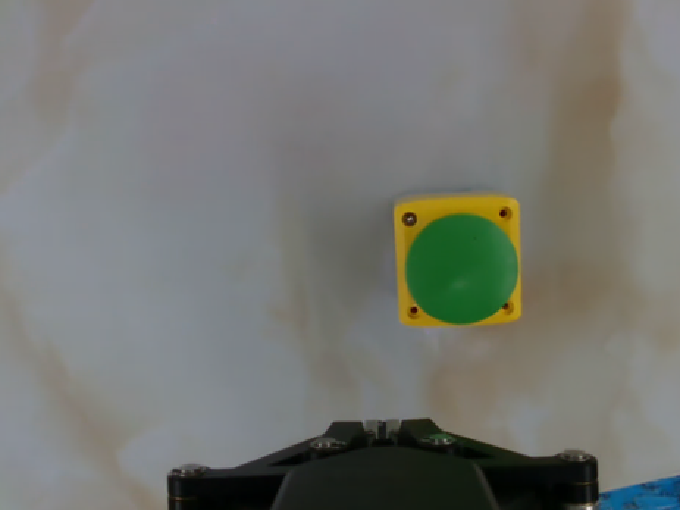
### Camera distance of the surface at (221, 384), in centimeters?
44.7 cm

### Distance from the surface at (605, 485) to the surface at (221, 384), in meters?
0.274 m

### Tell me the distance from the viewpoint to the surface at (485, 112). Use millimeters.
404 mm

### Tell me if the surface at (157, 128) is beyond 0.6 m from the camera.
no

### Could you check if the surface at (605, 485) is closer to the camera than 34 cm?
no

